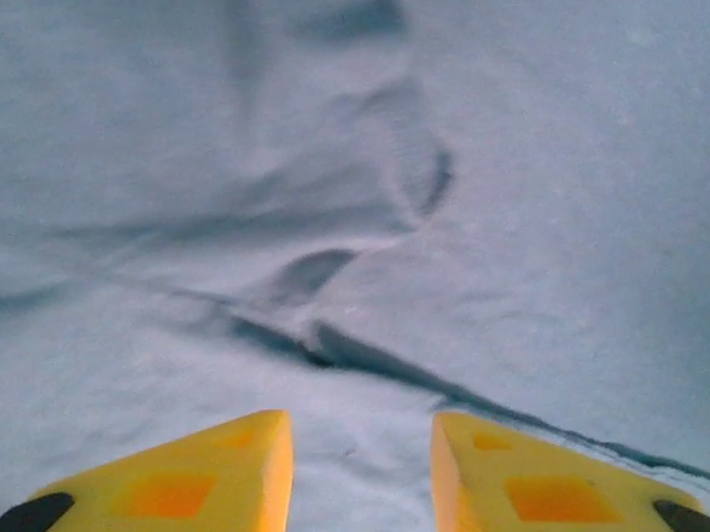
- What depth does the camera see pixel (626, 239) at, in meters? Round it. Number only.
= 0.28
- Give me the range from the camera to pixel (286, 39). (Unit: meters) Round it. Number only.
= 0.18
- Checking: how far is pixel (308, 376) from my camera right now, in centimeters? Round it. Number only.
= 22
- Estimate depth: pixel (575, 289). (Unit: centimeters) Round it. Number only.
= 28
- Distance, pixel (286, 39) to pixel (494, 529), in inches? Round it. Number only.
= 6
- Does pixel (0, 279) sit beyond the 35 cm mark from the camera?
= no
